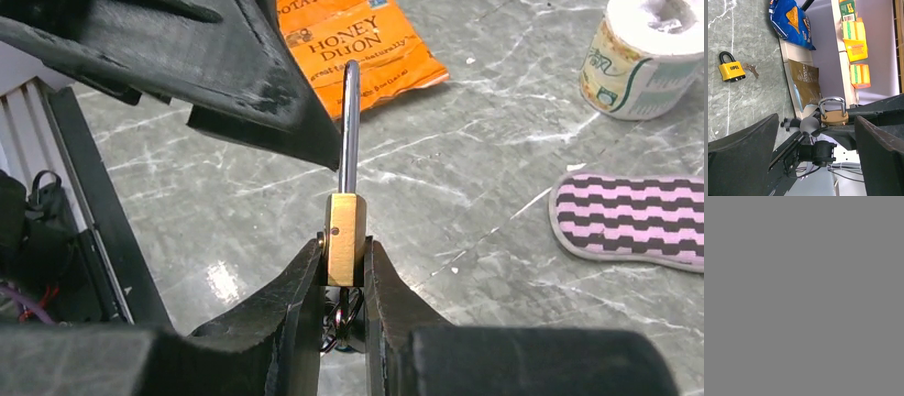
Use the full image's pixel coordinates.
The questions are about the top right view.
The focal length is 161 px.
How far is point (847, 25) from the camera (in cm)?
49.9
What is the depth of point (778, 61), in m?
0.565
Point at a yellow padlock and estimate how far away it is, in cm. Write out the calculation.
Pixel: (731, 70)
Edge pixels: (725, 51), (735, 80)
Size in the image = sqrt((735 - 725)**2 + (80 - 51)**2) = 31 px
Real size ~ 6.9 cm
Depth = focal length * real size / size in the image = 161 * 6.9 / 31 = 35.8 cm
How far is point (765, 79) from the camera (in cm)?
49.2
